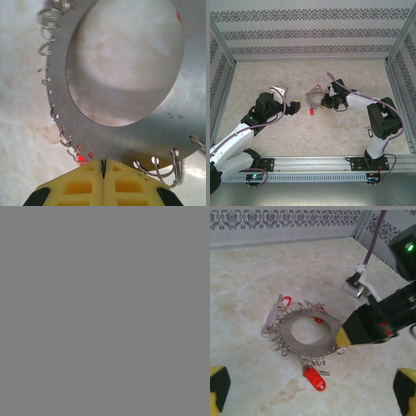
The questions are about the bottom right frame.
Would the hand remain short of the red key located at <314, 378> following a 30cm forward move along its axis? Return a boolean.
false

